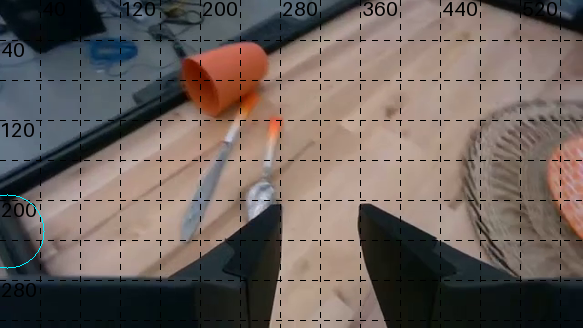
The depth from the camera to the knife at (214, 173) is 0.347 m.
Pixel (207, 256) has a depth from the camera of 0.066 m.
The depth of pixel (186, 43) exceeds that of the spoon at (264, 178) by 1.687 m.
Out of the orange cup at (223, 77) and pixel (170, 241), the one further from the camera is the orange cup at (223, 77).
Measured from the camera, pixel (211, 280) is 0.055 m away.
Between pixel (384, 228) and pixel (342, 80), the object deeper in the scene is pixel (342, 80).
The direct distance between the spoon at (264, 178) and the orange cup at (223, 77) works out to 0.136 m.
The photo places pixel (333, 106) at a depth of 0.420 m.
